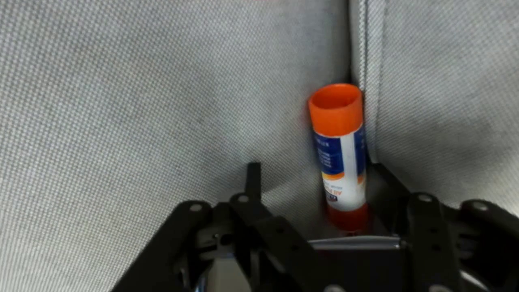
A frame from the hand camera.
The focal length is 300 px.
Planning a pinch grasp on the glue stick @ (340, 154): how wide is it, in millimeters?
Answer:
28 millimeters.
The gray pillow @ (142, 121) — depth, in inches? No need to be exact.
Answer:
5 inches.
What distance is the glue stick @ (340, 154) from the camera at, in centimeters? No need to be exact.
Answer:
16 centimeters.
